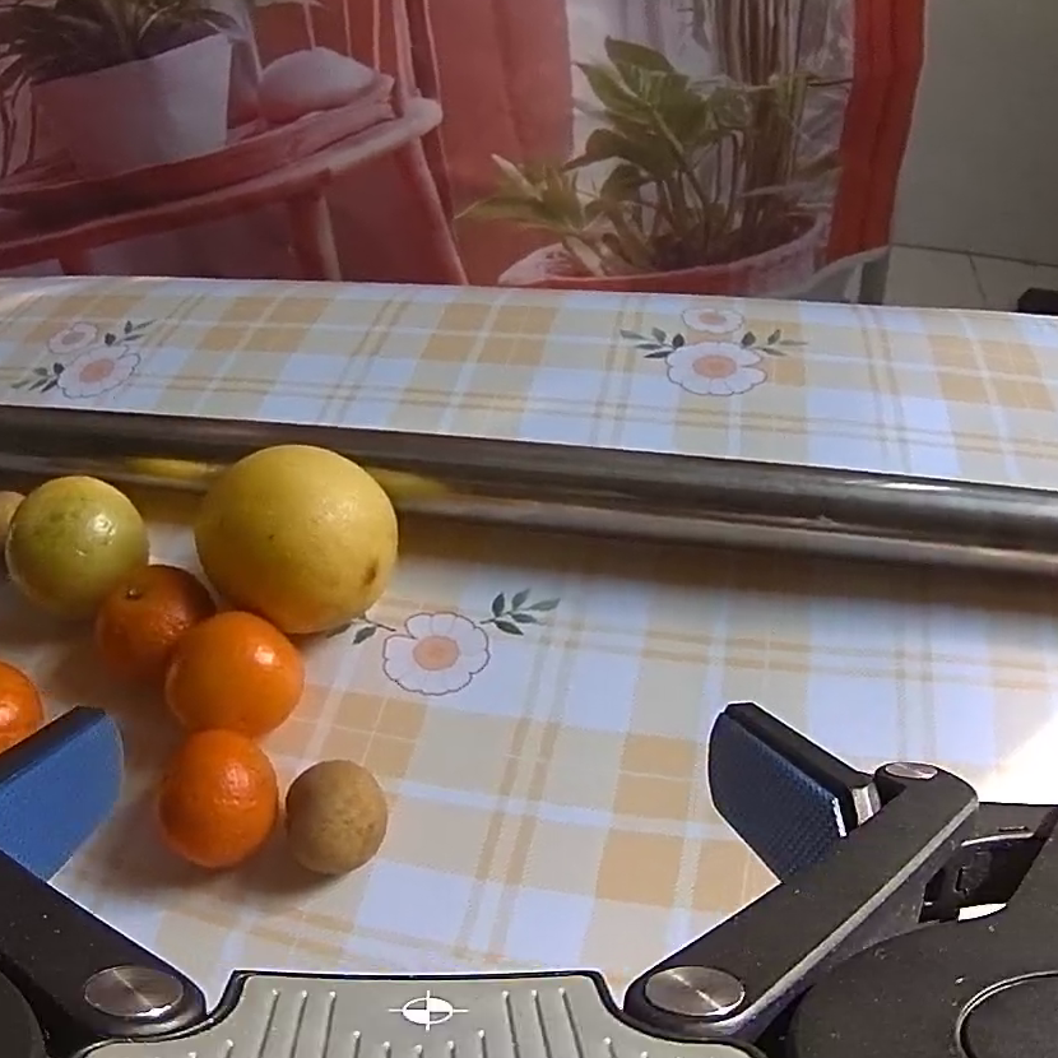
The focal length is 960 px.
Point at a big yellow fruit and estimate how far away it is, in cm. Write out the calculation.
Location: (293, 533)
Opposite edges: (208, 491), (388, 582)
Apparent size = sqrt((388 - 208)^2 + (582 - 491)^2) = 202 px
Real size ≈ 5.8 cm
Distance = focal length * real size / apparent size = 960 * 5.8 / 202 = 27.6 cm
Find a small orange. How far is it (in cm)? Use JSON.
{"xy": [216, 803], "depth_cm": 21.9}
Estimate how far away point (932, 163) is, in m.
1.115
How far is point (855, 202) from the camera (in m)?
0.857
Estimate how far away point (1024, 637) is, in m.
0.242
